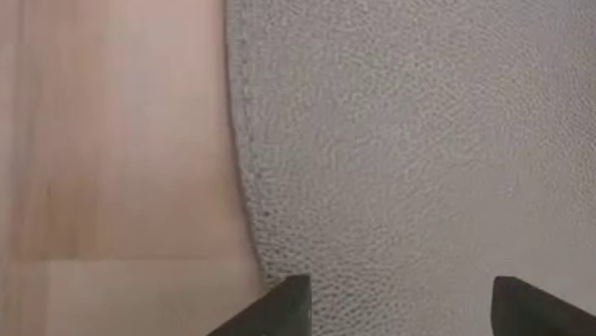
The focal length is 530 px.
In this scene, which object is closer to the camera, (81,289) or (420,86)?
(81,289)

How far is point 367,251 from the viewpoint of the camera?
0.119m

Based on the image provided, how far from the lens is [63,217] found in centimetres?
10.5

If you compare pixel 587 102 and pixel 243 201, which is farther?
pixel 587 102

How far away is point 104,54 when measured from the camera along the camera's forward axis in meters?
0.110

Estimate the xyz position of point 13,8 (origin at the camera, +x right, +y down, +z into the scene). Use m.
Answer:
(-0.052, -0.029, 0.106)

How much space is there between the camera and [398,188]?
123 millimetres

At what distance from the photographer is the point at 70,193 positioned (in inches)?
4.16

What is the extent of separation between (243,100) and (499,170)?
6.7 cm

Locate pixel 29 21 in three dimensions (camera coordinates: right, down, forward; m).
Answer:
(-0.050, -0.027, 0.107)

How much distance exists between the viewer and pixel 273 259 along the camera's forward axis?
11.3 centimetres

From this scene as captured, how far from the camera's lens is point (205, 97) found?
114mm

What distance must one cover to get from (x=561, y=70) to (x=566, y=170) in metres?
0.028

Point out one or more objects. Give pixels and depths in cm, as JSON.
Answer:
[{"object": "round grey mat", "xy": [493, 109], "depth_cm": 13.2}]

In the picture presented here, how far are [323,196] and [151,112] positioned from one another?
0.040 metres

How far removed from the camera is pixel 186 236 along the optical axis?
0.111 metres

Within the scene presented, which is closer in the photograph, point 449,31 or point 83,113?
point 83,113

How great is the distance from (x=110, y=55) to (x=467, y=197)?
8.6cm
